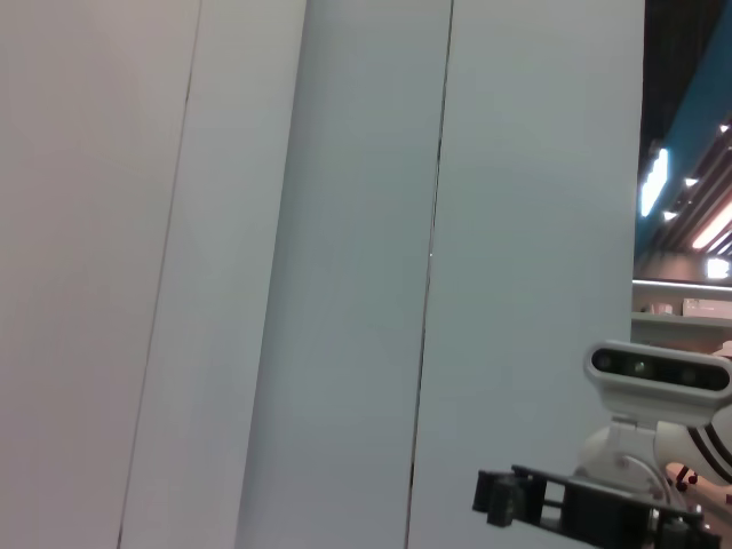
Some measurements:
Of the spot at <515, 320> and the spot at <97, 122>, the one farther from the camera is the spot at <515, 320>.
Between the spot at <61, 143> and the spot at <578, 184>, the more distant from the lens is the spot at <578, 184>.
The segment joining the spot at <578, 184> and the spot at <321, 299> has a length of 0.52 metres.
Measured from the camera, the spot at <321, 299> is 1.35 metres away.
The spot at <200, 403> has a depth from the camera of 1.18 metres.
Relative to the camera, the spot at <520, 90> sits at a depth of 1.31 metres.
